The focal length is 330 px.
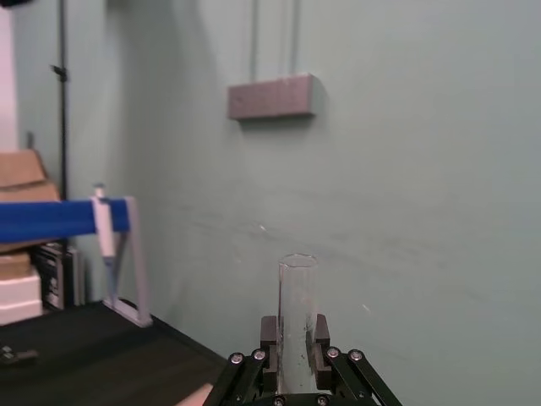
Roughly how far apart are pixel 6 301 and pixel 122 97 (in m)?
1.031

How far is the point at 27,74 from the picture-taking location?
6.657 feet

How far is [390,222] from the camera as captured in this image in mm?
696

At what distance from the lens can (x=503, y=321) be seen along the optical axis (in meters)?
0.581

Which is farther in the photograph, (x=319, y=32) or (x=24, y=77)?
(x=24, y=77)

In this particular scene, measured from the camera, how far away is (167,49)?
1.133m

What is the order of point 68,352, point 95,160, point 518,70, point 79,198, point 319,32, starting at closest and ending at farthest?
1. point 518,70
2. point 68,352
3. point 319,32
4. point 95,160
5. point 79,198

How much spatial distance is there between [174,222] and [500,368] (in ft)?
3.210

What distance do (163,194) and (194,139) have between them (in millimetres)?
256

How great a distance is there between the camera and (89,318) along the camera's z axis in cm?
74.1

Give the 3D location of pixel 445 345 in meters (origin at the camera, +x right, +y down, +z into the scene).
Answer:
(0.334, 0.267, 0.643)

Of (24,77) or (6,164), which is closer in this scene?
(6,164)

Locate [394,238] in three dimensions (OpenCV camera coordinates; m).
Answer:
(0.251, 0.062, 0.693)

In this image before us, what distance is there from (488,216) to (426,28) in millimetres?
373

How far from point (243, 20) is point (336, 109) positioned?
40.1 cm

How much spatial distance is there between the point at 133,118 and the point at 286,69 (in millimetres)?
736

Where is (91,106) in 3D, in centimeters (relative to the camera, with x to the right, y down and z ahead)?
(-83.3, -46.8, 151.0)

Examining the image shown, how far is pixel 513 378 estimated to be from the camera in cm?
57.7

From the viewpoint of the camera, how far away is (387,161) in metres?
0.691

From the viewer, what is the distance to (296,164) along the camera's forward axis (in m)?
0.834

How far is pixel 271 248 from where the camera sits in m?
0.901

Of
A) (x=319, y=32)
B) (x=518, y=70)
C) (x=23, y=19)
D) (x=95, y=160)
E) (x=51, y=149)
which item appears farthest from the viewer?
(x=23, y=19)
